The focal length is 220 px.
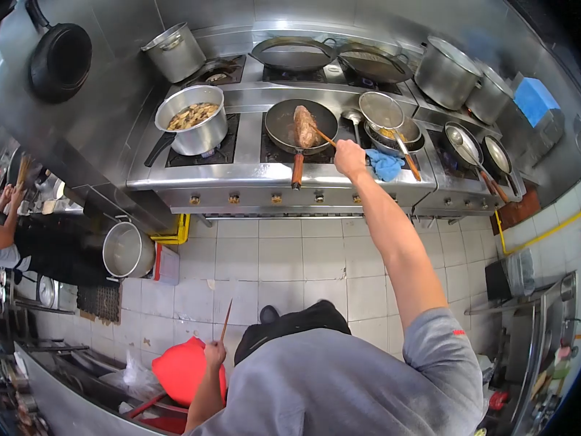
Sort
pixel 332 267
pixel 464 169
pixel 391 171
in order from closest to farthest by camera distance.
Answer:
pixel 391 171 < pixel 464 169 < pixel 332 267

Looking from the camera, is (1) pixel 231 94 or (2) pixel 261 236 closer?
(1) pixel 231 94

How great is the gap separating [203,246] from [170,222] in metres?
0.345

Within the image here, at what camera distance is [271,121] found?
80.3cm

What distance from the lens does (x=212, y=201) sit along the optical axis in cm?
125.3

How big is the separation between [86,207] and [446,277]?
2.688 m

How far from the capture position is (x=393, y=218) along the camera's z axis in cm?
37.0

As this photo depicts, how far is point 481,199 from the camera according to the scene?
1012mm

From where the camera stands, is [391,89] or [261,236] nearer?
[391,89]

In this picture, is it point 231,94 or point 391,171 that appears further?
point 231,94

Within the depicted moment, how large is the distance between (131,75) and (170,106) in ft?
1.152

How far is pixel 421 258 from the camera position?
0.294m

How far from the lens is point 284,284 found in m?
1.411

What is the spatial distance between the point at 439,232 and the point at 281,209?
1.300m

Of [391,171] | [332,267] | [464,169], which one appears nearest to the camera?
[391,171]

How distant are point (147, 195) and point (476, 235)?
256.7 cm

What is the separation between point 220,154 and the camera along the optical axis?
0.826m

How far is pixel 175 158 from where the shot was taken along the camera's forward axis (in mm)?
806

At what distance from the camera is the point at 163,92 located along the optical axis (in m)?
0.852

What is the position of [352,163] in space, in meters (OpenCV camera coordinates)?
(0.143, -0.124, 0.488)

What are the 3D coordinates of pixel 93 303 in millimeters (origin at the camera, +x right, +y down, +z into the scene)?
(-1526, 678, 1132)

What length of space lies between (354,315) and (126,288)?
5.276ft

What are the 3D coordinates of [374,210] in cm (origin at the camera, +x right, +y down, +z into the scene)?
(16.0, -1.4, 40.3)
